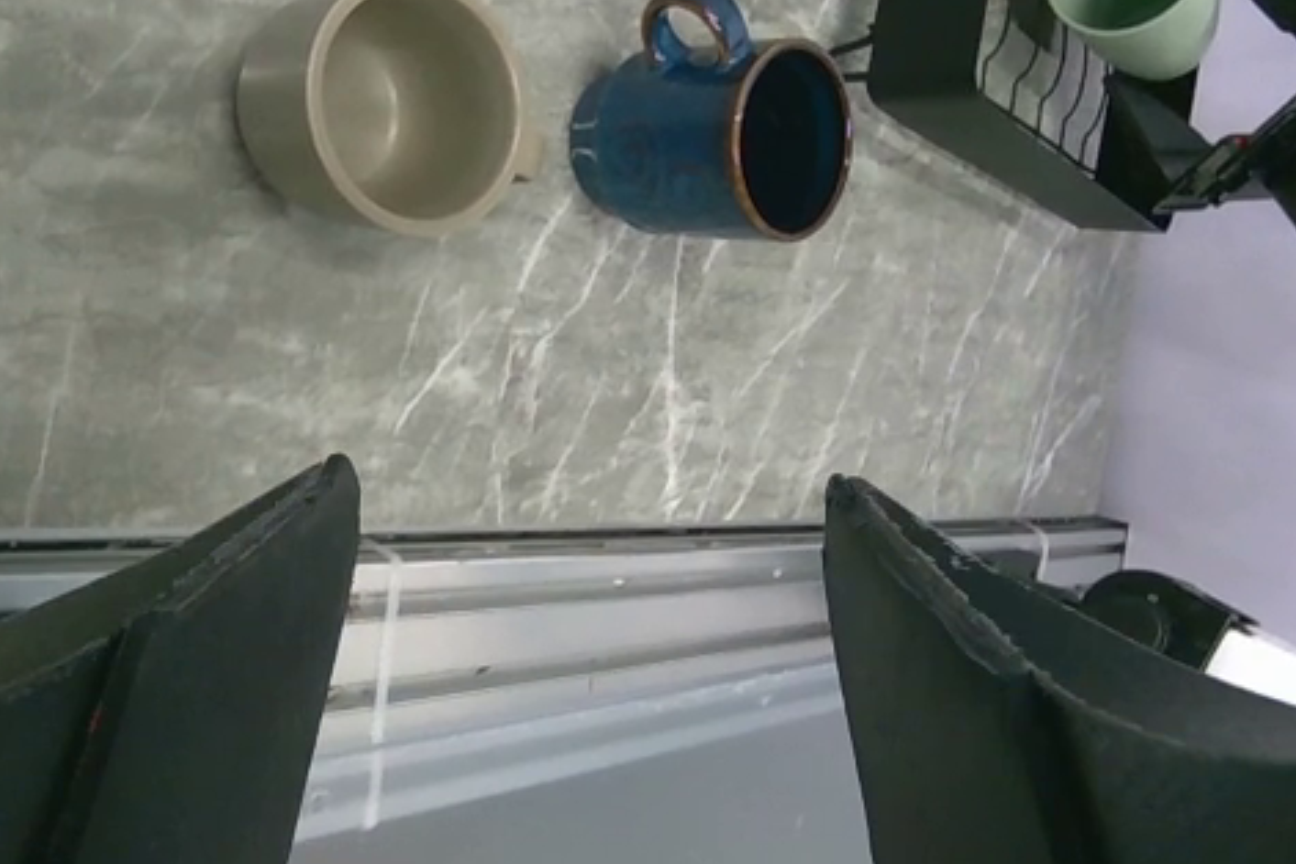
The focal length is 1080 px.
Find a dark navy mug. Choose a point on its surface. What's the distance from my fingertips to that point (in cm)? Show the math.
Where the fingertips would meet: at (588, 493), depth ≈ 14.9 cm
Dark navy mug: at (725, 144), depth ≈ 32.2 cm
Ahead = object depth − fingertip depth = 32.2 − 14.9 = 17.3 cm
Right of the fingertips ≈ 3.4 cm
Down from the fingertips ≈ -8.3 cm
Straight-line distance = √(ahead² + right² + down²) = √(17.3² + 3.4² + (-8.3)²) = 19.5 cm
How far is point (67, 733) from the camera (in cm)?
7.5
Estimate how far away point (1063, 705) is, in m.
0.070
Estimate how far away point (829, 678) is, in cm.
55.2
